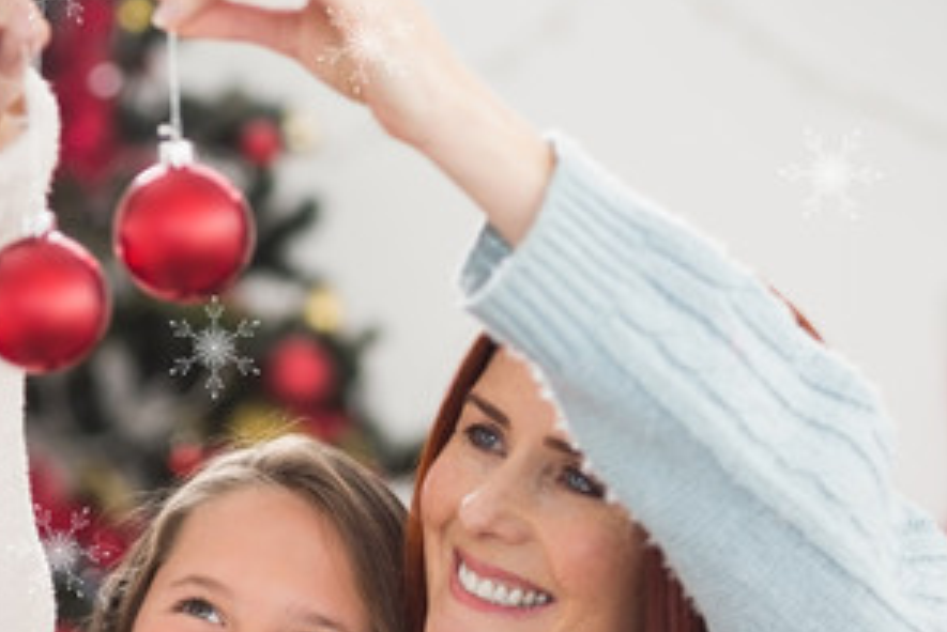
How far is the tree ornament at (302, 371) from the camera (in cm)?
256.8
